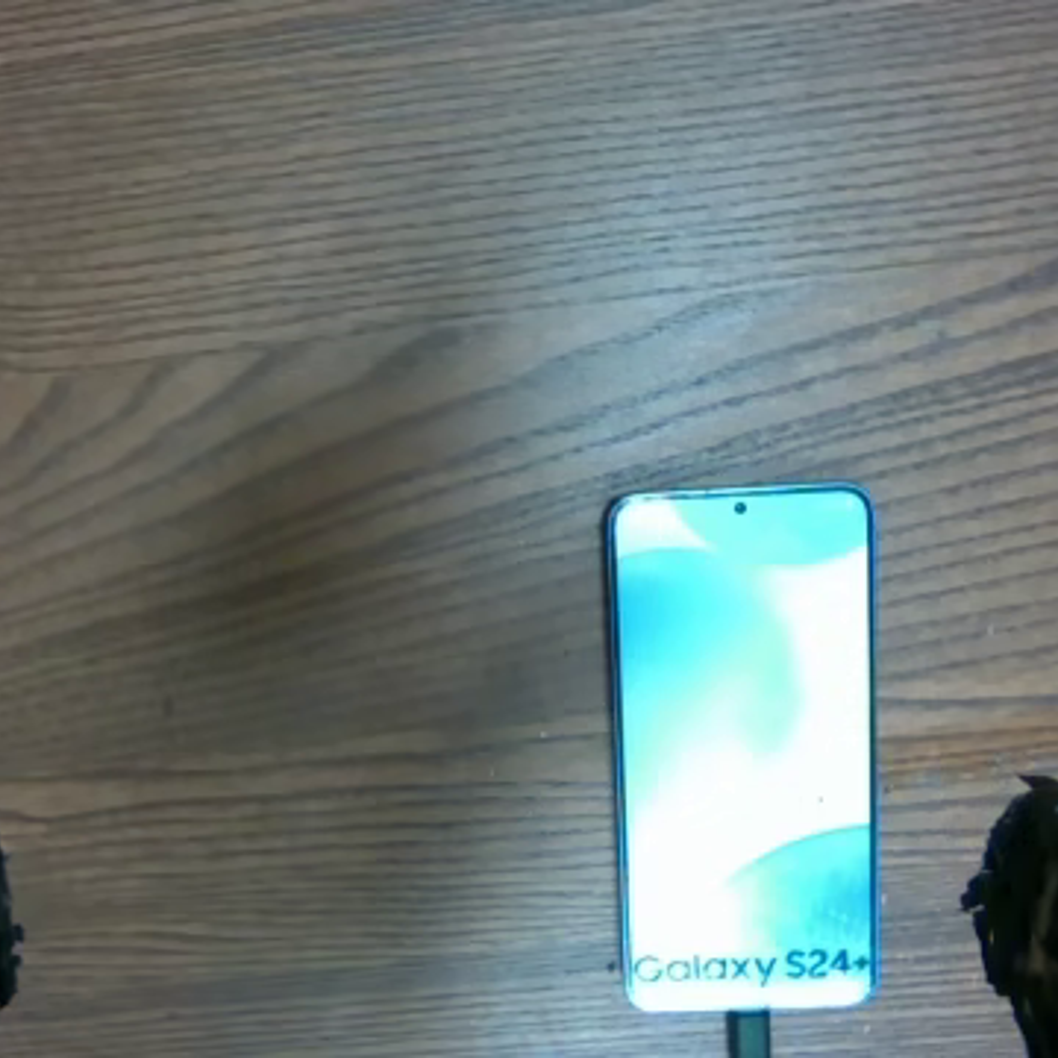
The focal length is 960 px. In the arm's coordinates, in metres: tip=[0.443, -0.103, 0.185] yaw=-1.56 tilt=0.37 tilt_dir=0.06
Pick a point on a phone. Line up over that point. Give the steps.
Phone: at (742, 562)
Where the gripper would land: (481, 593)
Error right in the image ≈ 0.074 m
Error up in the image ≈ 0.010 m
Image right, in the arm's axes = (cos(yaw), sin(yaw)) = (cos(-1.56), sin(-1.56)) = (0.011, -1.000)
Image up, in the arm's axes = (-sin(yaw), cos(yaw)) = (1.000, 0.011)
Move = error right · image right + error up · image up = 0.074 · (0.011, -1.000) + 0.010 · (1.000, 0.011) = (0.011, -0.074) m
New position = tip + move = (0.443, -0.103) + (0.011, -0.074) = (0.454, -0.177) m
Length of the move = √(0.011² + (-0.074)²) = 0.075 m
Lined up before moving (within 0.02 m)? 0.075 ≥ 0.02, so no
